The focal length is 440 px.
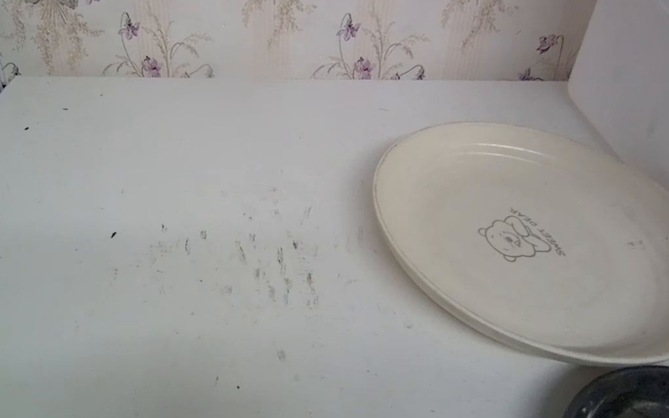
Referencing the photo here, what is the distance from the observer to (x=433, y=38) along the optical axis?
19.63 inches

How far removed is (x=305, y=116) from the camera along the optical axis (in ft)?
1.375

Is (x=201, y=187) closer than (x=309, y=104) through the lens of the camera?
Yes

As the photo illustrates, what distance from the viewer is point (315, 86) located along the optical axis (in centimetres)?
45.9

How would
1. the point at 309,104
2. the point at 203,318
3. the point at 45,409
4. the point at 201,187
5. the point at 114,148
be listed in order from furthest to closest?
1. the point at 309,104
2. the point at 114,148
3. the point at 201,187
4. the point at 203,318
5. the point at 45,409

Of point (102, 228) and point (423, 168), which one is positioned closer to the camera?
point (102, 228)

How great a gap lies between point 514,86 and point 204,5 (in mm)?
331

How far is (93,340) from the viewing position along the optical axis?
22.8 cm

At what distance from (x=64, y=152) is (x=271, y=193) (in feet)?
0.599

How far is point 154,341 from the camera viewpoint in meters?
0.235

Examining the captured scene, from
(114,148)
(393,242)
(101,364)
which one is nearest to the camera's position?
(101,364)

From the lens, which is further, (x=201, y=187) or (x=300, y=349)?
(x=201, y=187)

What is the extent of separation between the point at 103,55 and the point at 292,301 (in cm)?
35.7

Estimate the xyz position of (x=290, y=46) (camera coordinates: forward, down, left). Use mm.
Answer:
(477, -167, 51)

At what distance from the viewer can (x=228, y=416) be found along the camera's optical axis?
214 mm

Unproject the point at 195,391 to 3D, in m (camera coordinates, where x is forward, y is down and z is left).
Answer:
(0.220, 0.088, 0.073)

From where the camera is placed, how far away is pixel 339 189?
0.348 meters

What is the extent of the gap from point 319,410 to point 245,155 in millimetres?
208

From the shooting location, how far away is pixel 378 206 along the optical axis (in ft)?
1.008

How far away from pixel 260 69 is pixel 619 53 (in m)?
0.316

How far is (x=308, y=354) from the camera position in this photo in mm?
245

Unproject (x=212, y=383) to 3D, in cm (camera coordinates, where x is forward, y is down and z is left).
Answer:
(22.4, 8.6, 6.5)

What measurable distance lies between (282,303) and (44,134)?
0.269 metres
